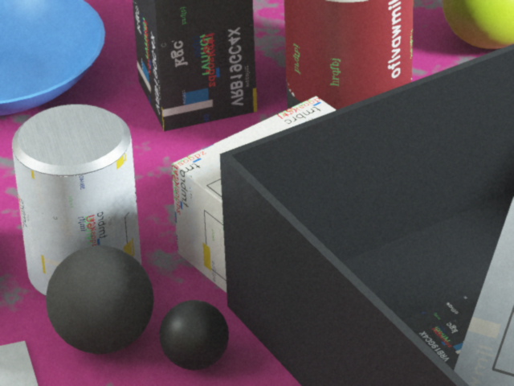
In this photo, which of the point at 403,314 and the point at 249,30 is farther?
the point at 249,30

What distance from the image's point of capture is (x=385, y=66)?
4.648 ft

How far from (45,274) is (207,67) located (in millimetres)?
223

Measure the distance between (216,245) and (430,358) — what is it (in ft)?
0.84

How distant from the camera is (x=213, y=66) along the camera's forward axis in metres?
1.47

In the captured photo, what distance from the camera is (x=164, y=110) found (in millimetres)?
1480

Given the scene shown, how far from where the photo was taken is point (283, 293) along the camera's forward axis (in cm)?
124.8

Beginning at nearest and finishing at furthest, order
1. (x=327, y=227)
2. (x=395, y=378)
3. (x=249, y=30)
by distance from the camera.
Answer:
(x=395, y=378) → (x=327, y=227) → (x=249, y=30)

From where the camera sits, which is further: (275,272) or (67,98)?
(67,98)

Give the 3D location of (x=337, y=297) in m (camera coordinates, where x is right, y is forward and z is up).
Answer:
(0.046, 1.183, -0.059)

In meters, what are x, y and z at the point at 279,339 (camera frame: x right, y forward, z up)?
(0.014, 1.278, -0.090)

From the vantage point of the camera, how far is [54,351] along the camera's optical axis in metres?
1.30

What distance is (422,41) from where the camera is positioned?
1576mm

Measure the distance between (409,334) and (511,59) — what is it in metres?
0.29

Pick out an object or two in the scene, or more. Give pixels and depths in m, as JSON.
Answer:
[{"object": "ball", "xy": [193, 334], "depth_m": 1.259}]

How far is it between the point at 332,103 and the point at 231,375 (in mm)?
236

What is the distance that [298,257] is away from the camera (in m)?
1.21

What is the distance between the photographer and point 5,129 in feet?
4.92
